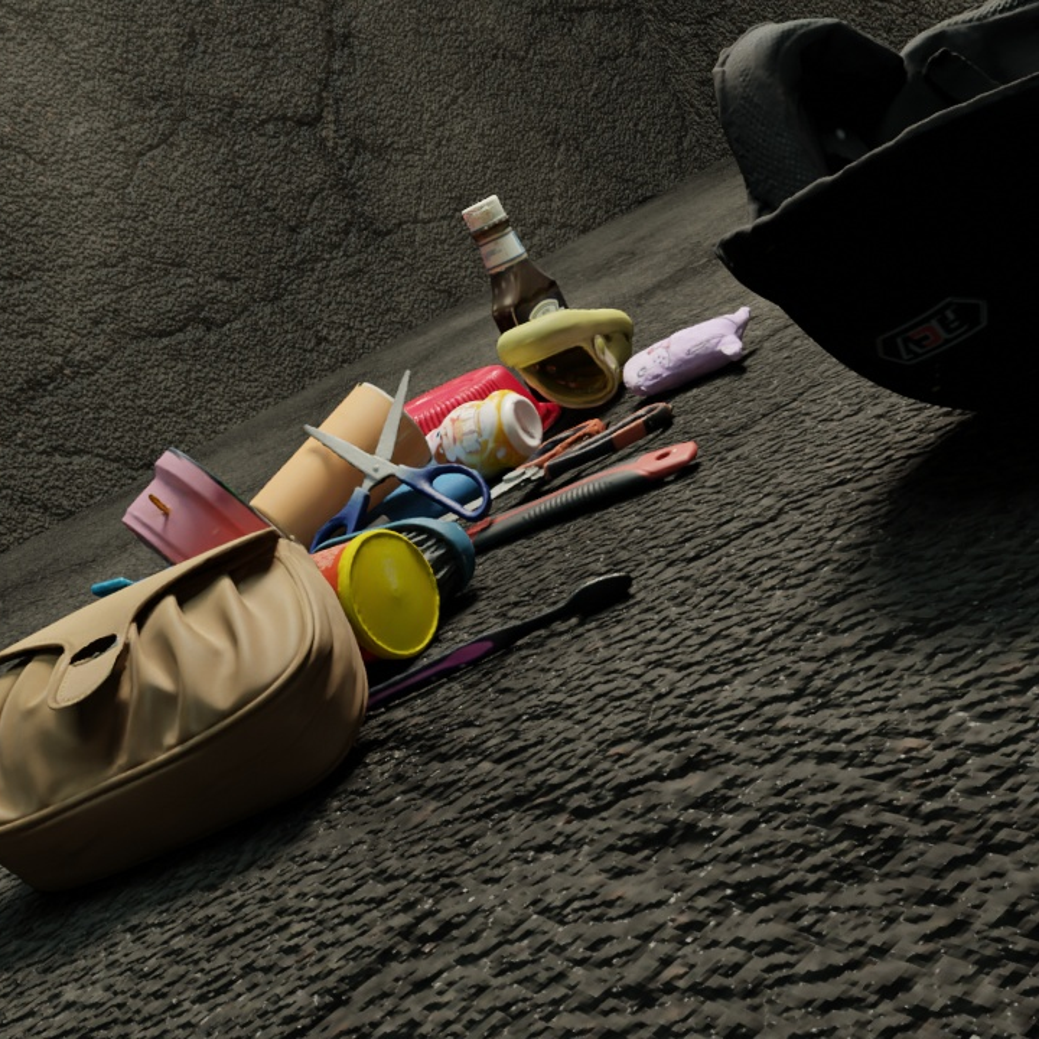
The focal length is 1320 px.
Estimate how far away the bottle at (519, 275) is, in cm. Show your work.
Opposite edges: (482, 199), (533, 319)
Physical size across the line of sight: about 12.0 cm
Size in the image = sqrt((533 - 482)^2 + (319 - 199)^2) = 130 px
Depth = focal length * physical size / size in the image = 1320 * 12.0 / 130 = 121.8 cm
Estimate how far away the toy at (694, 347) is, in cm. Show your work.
Opposite edges: (622, 374), (750, 318)
Physical size across the line of sight: about 10.9 cm
Size in the image = sqrt((750 - 622)^2 + (374 - 318)^2) = 140 px
Depth = focal length * physical size / size in the image = 1320 * 10.9 / 140 = 102.8 cm
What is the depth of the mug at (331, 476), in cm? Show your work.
Opposite edges: (393, 399), (275, 526)
Physical size across the line of sight: about 12.5 cm
Size in the image = sqrt((393 - 275)^2 + (526 - 399)^2) = 173 px
Depth = focal length * physical size / size in the image = 1320 * 12.5 / 173 = 95.4 cm
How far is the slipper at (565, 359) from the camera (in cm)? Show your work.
Opposite edges: (497, 351), (632, 351)
Physical size across the line of sight: about 11.6 cm
Size in the image = 632 - 497 = 135 px
Depth = focal length * physical size / size in the image = 1320 * 11.6 / 135 = 113.4 cm
